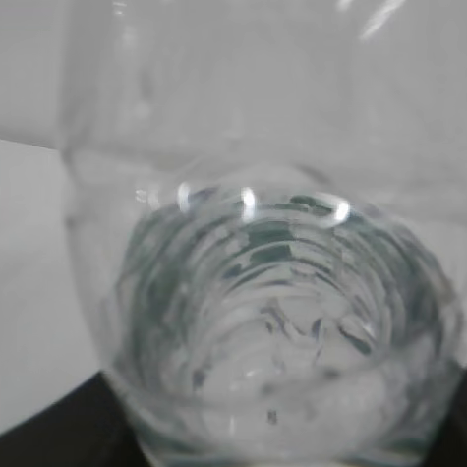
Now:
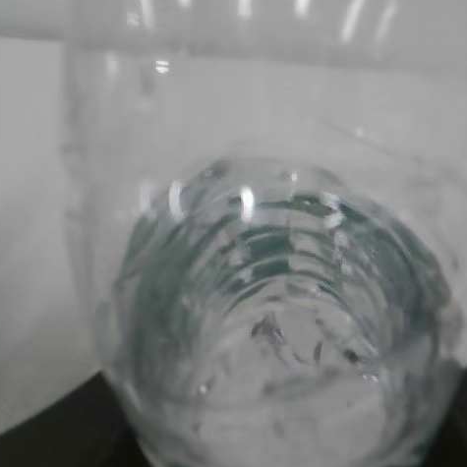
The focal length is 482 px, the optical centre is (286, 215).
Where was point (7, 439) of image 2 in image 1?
on the gripper
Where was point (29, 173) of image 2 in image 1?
[24, 296]
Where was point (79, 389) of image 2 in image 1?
on the gripper
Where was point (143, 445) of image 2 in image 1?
on the gripper
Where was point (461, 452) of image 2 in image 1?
on the gripper
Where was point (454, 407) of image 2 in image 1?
on the gripper
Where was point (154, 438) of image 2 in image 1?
on the gripper
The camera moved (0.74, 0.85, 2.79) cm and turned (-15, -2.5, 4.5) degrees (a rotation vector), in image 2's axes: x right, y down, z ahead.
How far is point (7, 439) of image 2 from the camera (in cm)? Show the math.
In image 1: it moves with the camera, so can't triangulate
Depth by eye ≈ 6.5 cm
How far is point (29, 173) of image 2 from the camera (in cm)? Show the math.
In image 1: (24, 296)
Lens distortion: small
With the camera's turn undone = (24, 296) rotated by (15, 2.5, -4.5) degrees = (56, 187)
Disparity in x = 56 − 29 = 27 px
Pixels from centre = 56 − 286 = -230 px
Depth = (focal length × move right − pixels from centre × move ahead) / disparity = (482 × 0.74 − (-230) × 2.79) / 27 = (356.68 − (-641.7)) / 27 = 998.38 / 27 = 37.0 cm
